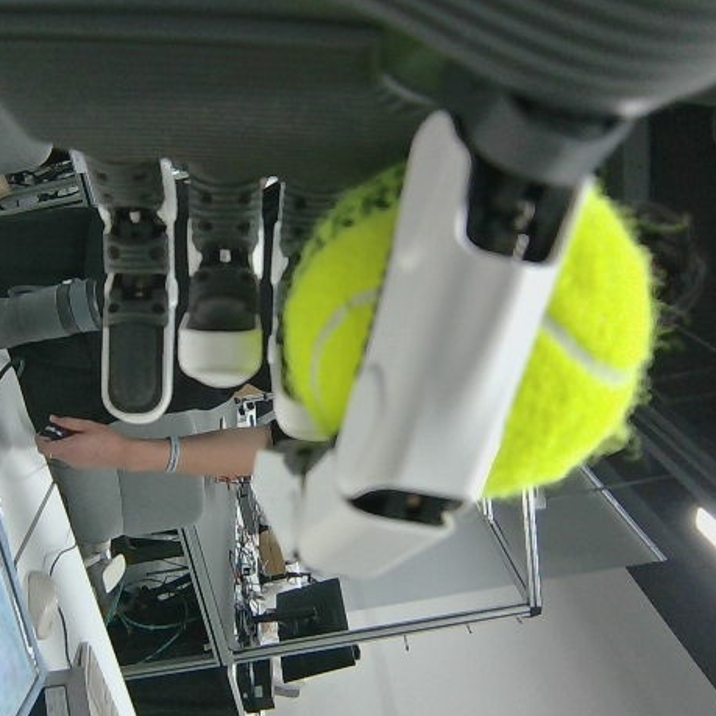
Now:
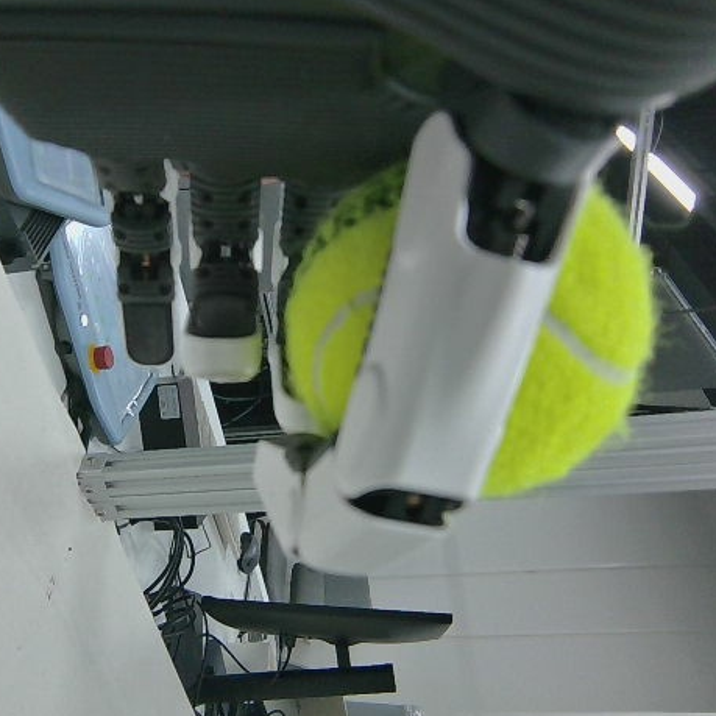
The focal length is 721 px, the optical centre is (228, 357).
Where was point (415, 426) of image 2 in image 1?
moved
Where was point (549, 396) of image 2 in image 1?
moved
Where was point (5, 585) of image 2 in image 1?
out of view
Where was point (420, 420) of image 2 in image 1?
moved
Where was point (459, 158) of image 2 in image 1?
on the gripper
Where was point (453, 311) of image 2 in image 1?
moved
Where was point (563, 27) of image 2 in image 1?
on the gripper
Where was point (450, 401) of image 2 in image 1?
moved
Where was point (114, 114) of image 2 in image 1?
on the gripper
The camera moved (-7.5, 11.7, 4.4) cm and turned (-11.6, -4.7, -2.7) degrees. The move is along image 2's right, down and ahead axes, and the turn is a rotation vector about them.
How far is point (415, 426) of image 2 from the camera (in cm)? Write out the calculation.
In image 1: it moved, so can't triangulate
Depth by eye ≈ 8.4 cm
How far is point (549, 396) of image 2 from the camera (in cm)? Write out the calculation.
In image 1: it moved, so can't triangulate
Depth by eye ≈ 9.4 cm
